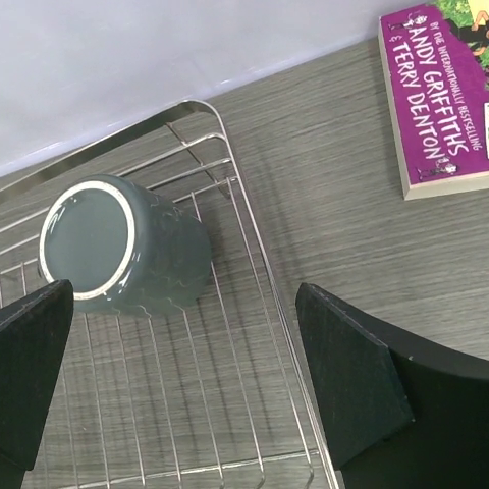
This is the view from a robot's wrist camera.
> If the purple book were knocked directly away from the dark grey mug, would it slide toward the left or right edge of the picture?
right
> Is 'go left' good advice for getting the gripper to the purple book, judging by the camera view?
no
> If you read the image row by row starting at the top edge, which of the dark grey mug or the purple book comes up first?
the purple book
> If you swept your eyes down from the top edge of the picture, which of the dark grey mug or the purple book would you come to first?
the purple book
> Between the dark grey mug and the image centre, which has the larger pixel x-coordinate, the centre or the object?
the centre
